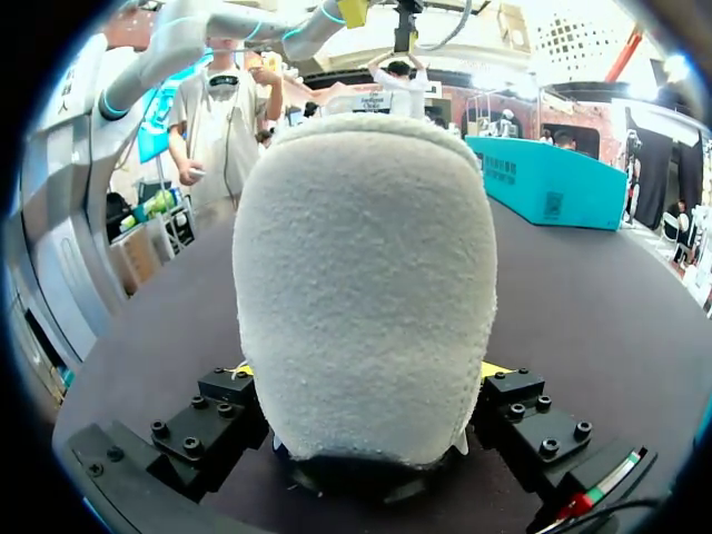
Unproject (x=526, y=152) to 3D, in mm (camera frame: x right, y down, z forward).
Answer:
(264, -206, 297)

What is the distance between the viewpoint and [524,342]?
13.6 centimetres

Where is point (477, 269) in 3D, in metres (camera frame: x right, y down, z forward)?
(0.024, -0.001, 0.050)

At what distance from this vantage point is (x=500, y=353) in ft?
0.435

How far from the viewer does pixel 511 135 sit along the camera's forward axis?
338.4cm

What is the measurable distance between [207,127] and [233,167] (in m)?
0.238

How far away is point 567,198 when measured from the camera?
28.5 centimetres

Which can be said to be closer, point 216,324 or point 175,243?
point 216,324

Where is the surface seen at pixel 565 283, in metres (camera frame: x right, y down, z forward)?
(0.204, 0.010, 0.185)

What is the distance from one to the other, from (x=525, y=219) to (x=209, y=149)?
109.0 centimetres

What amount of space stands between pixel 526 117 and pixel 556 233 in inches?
246.10

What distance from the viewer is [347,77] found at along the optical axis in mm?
4877

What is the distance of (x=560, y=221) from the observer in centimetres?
30.9

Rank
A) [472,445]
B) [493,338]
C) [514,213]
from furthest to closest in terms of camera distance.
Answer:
[514,213]
[493,338]
[472,445]

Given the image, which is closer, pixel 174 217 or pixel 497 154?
pixel 497 154

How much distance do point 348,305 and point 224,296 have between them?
0.729 feet

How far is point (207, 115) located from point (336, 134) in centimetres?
110.7

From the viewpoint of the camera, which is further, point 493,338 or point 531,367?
point 493,338

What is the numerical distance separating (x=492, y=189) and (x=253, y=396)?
0.547m

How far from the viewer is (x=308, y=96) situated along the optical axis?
490.5cm

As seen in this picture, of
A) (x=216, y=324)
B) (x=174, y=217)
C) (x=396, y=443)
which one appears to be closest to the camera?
(x=396, y=443)

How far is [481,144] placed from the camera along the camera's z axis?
18.17 inches

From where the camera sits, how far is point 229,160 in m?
0.761
